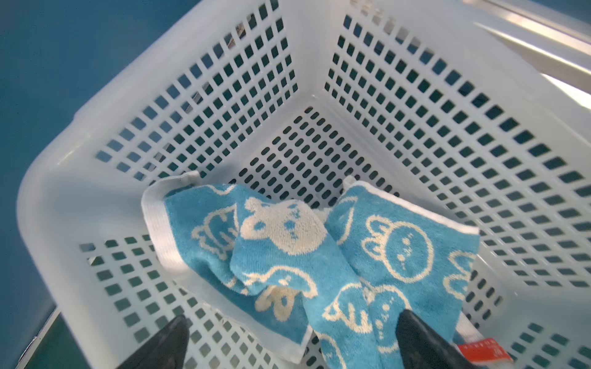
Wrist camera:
> Which is nearer to the camera, would you say: the point at (x=402, y=271) or the point at (x=456, y=128)?
Pretty sure it's the point at (x=456, y=128).
> If I'm looking through this camera, how far away is the crumpled blue-and-cream rabbit terry towel at pixel (x=288, y=255)?
About 15.7 cm.
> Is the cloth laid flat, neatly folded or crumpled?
Crumpled
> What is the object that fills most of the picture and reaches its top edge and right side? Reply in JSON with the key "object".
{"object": "white perforated plastic basket"}
> Is the point at (x=444, y=151) less than 9 cm out from the lens? Write 1 for yes and 0 for no.
0
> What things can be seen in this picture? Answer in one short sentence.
A white perforated plastic basket, a blue and cream patterned cloth, dark gripper tips and a small bit of something red are in view.
> How far back from the lens is the white perforated plastic basket at pixel (x=416, y=95)?
It's about 16.0 cm away.
